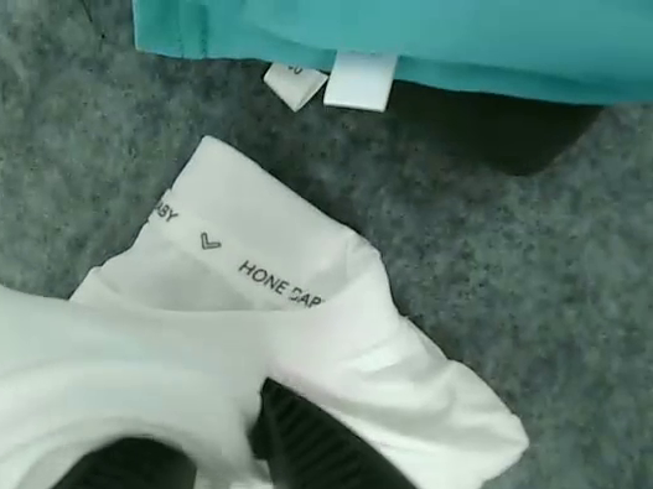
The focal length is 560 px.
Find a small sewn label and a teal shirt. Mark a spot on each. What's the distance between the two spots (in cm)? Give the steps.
Small sewn label: at (362, 77), depth ≈ 12.1 cm
Teal shirt: at (556, 50), depth ≈ 10.8 cm
Difference across the image ≈ 3.5 cm
Depth difference = 12.1 - 10.8 = 1.3 cm
Total distance = sqrt(difference across the image^2 + depth difference^2) = sqrt(3.5^2 + 1.3^2) = 3.7 cm
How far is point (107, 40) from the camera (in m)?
0.16
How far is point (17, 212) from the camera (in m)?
0.17
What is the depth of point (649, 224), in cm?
16.3
